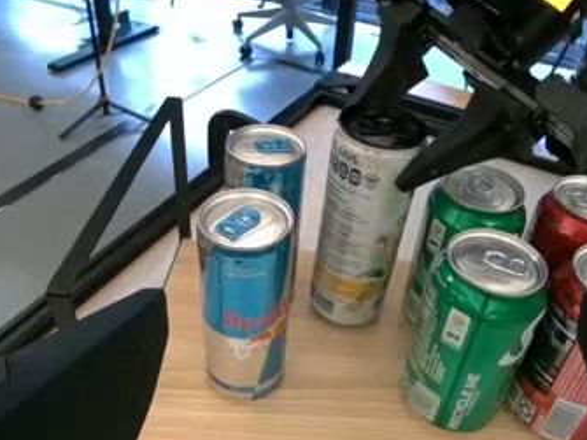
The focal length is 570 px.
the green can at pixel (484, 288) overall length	5 inches.
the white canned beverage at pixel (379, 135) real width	2 inches.
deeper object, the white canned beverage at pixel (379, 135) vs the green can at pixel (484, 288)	The white canned beverage.
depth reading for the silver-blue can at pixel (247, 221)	12 inches.
